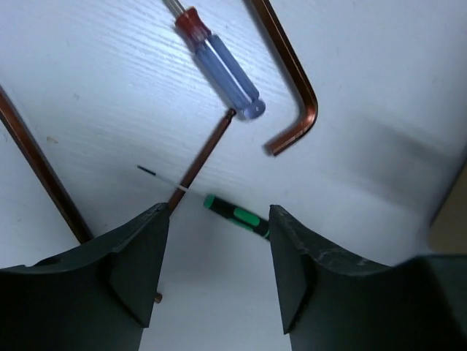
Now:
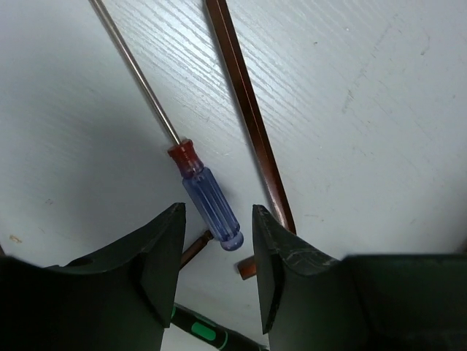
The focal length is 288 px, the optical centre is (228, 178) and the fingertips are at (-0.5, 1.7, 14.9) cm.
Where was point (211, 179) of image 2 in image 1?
[221, 46]
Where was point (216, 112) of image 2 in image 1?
out of view
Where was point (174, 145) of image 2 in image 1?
[179, 14]
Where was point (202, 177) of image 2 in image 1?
[211, 44]
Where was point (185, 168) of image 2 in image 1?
[193, 35]
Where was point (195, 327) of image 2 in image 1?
[237, 212]
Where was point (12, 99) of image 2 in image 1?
out of view
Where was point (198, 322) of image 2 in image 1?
[238, 208]
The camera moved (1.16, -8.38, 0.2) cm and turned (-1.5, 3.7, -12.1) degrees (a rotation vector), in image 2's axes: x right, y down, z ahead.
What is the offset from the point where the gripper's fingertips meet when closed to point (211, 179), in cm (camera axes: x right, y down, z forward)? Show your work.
Same point in image 1: (221, 46)
Lens distortion: small
Without the rotation = (221, 46) rotated by (1.5, -3.7, 12.1) degrees = (231, 36)
Parallax in y = 36 - 179 = -143 px
Pixels from centre = 36 - 178 = -142 px
Depth = (focal length · move down - pixels from centre · move ahead) / parallax = (288 · (-8.38) - (-142) · 0.2) / (-143) = (-2413.44 - (-28.4)) / (-143) = -2385.04 / (-143) = 16.7 cm
Right of the camera = (x - centre x) · depth / focal length = (211 - 228) · 16.7 / 288 = -1.0 cm
Down from the camera = (y - centre y) · depth / focal length = (179 - 178) · 16.7 / 288 = 0.1 cm
From the fingertips = (right, down, depth) - fingertips = (-1.0, 0.1, 16.7) - (-0.5, 1.7, 14.9) = (-0.5, -1.6, 1.8) cm
Between the fingers? no
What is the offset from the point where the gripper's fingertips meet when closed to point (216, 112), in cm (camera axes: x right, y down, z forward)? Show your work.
Same point in image 1: out of view, so can't triangulate
Depth ≈ 16.3 cm
Right of the camera = (x - centre x) · depth / focal length = (216 - 228) · 16.3 / 288 = -0.7 cm
Down from the camera = (y - centre y) · depth / focal length = (112 - 178) · 16.3 / 288 = -3.7 cm
From the fingertips = (right, down, depth) - fingertips = (-0.7, -3.7, 16.3) - (-0.5, 1.7, 14.9) = (-0.2, -5.4, 1.4) cm
Between the fingers? no
